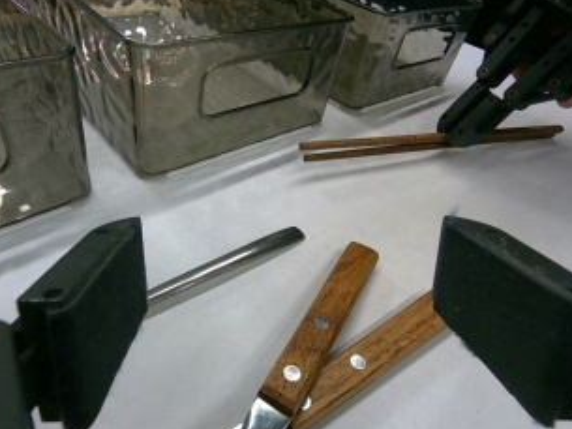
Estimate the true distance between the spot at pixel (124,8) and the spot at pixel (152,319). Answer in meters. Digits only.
0.367
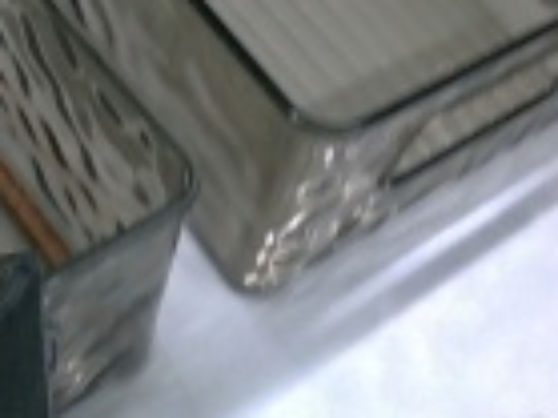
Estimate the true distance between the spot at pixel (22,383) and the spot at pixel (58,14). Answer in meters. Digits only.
0.111
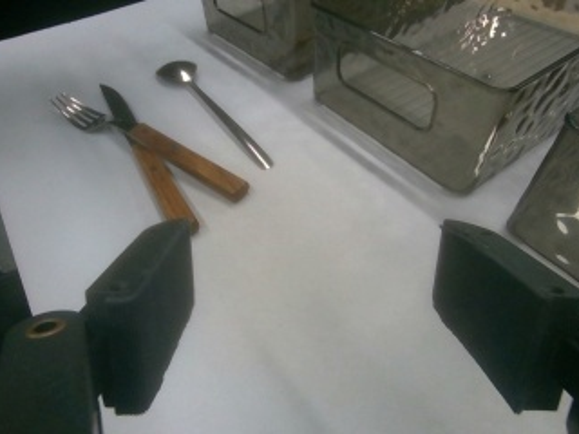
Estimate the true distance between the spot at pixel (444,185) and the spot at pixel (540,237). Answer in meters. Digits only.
0.063
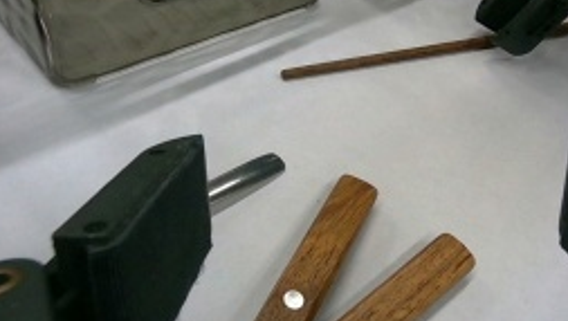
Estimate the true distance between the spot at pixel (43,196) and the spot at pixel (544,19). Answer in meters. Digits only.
0.252
